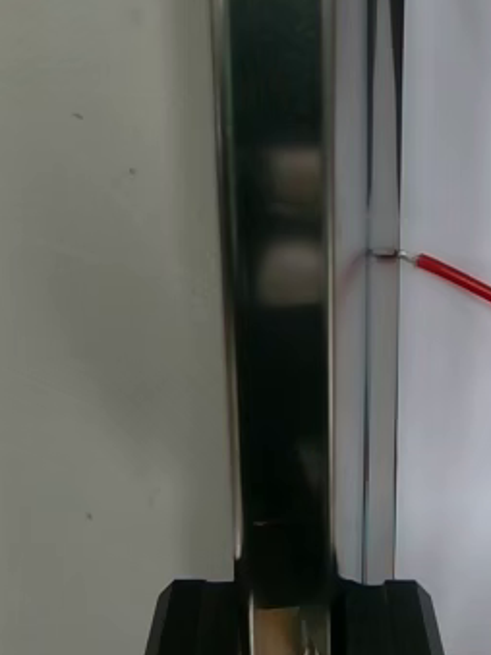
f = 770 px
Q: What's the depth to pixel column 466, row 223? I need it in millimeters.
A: 105 millimetres.
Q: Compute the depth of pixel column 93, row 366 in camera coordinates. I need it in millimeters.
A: 120 millimetres.
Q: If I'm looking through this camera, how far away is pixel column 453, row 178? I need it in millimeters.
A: 102 millimetres.
